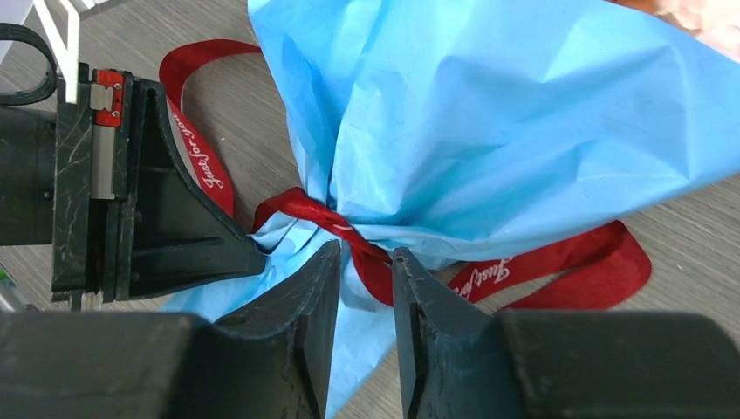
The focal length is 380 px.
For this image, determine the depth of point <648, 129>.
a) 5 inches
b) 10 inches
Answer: a) 5 inches
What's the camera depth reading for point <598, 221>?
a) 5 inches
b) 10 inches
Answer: a) 5 inches
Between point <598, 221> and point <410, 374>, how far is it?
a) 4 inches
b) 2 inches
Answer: a) 4 inches
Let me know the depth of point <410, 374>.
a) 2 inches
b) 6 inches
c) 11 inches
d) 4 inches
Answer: d) 4 inches
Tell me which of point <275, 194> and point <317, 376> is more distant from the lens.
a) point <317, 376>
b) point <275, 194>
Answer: b) point <275, 194>
